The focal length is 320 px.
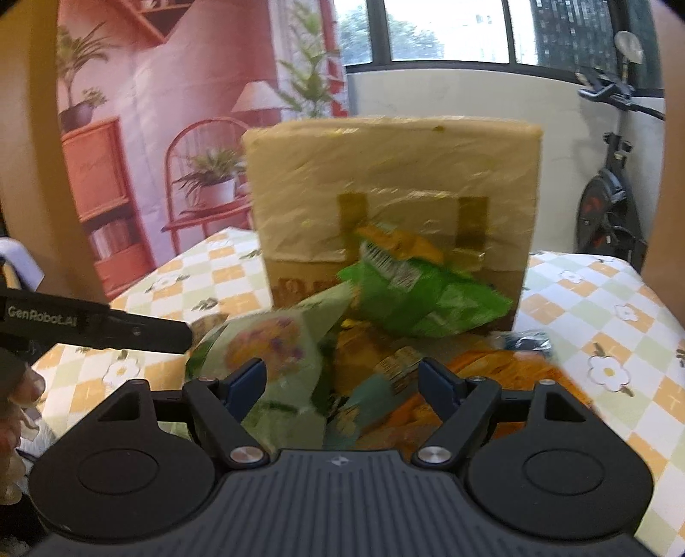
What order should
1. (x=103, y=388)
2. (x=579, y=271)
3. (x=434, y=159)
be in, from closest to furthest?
(x=434, y=159) < (x=103, y=388) < (x=579, y=271)

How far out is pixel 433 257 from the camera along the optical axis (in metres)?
0.247

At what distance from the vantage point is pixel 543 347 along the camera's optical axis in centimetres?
26.5

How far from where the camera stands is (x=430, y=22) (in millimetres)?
1283

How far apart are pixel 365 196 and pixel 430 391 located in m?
0.217

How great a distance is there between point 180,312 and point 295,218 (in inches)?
9.38

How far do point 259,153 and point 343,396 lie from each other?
9.59 inches

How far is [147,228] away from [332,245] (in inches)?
36.45

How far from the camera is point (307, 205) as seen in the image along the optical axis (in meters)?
0.313

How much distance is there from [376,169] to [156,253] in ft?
3.294

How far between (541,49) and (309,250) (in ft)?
6.137

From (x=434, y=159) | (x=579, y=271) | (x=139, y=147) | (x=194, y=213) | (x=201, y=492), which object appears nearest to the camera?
(x=201, y=492)

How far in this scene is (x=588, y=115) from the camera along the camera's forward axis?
3.626 feet

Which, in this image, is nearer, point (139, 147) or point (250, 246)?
point (250, 246)

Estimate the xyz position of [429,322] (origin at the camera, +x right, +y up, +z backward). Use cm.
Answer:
(6.9, -3.0, -23.8)

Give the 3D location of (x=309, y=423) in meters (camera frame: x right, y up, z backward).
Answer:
(-0.019, -0.089, -0.190)

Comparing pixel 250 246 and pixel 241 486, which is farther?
pixel 250 246

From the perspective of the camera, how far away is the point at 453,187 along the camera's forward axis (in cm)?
25.9

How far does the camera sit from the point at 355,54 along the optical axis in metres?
1.522

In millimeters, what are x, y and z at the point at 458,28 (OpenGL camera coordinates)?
(655, 1405, -1246)

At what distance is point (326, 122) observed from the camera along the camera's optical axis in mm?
263

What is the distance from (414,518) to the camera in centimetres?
3.9

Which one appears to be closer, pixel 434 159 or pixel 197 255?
pixel 434 159
